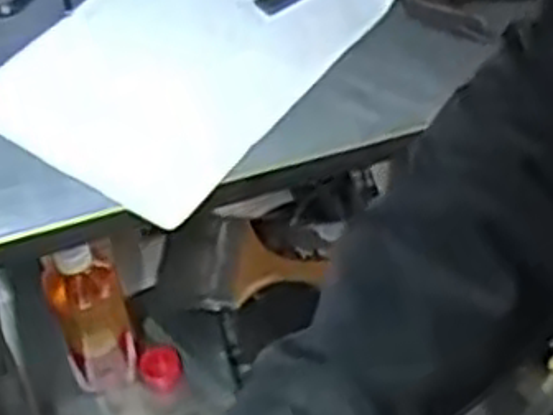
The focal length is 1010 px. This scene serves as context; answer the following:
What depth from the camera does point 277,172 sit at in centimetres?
72.1

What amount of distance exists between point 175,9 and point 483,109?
0.441 meters

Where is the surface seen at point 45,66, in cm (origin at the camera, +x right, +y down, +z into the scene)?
(-18.5, -11.3, 81.5)

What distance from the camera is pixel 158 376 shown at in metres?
1.003

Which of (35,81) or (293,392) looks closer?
(293,392)

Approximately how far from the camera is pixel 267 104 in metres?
0.827

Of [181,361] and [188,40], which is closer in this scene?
[188,40]

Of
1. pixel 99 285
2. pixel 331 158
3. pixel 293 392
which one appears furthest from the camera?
pixel 99 285

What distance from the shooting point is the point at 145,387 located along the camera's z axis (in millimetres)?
1000

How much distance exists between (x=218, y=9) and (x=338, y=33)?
104 millimetres

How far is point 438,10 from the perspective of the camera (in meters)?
0.788

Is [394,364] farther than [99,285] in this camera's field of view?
No

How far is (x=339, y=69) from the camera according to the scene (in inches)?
30.71

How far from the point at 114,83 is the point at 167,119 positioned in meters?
0.050

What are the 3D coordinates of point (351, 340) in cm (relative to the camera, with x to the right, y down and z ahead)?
(2.9, 5.2, 39.7)

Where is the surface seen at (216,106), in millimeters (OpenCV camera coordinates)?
(-48, -82, 817)

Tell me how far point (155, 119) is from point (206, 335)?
28.0cm

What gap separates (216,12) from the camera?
2.773 feet

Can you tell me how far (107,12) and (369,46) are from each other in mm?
218

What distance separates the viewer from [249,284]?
1.021 m

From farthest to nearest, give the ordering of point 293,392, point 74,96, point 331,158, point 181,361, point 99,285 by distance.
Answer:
1. point 181,361
2. point 99,285
3. point 74,96
4. point 331,158
5. point 293,392

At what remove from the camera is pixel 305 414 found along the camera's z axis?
1.242 ft

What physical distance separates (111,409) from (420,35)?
466 mm
